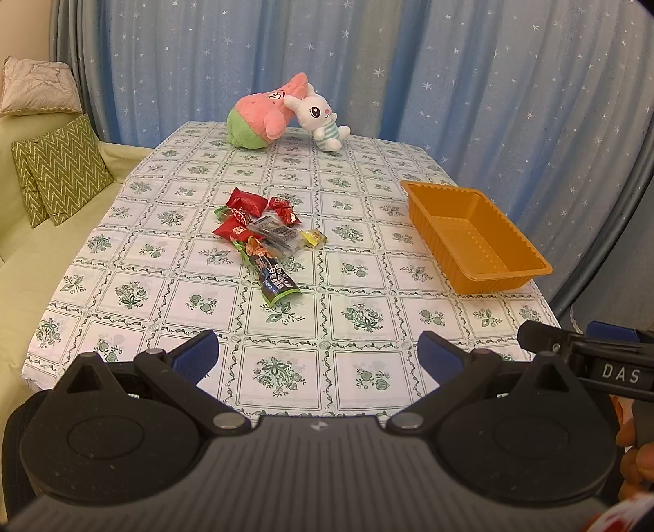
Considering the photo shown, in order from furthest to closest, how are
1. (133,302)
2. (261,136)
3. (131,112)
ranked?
(131,112)
(261,136)
(133,302)

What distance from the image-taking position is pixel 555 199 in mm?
1017

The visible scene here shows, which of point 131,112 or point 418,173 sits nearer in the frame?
point 418,173

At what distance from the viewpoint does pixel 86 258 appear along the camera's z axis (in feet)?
1.215

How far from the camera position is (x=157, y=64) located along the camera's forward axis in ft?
3.080

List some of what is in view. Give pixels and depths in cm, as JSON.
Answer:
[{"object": "long green-and-black packet", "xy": [276, 280], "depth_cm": 39.0}, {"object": "white bunny plush", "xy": [320, 118], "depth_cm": 70.9}, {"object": "small yellow candy", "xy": [312, 237], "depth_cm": 46.5}, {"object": "pink-and-green plush", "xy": [262, 117], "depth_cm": 65.3}, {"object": "floral tablecloth", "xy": [359, 315], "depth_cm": 38.6}, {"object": "empty orange plastic tray", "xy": [476, 235], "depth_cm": 58.5}]

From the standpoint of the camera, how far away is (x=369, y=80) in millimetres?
834

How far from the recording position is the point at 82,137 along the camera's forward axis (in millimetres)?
943

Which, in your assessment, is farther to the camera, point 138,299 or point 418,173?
point 418,173

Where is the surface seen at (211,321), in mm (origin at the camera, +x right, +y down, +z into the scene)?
(-127, 74, 343)

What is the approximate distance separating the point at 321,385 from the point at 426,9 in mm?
1090

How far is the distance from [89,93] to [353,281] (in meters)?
1.503

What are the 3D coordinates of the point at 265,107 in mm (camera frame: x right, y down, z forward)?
(-127, -363, 660)

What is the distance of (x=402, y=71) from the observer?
871 millimetres

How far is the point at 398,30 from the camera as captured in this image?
28.23 inches

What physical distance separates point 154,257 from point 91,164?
3.402ft

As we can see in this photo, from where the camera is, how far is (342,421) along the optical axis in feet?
0.200

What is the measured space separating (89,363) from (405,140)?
1114 millimetres
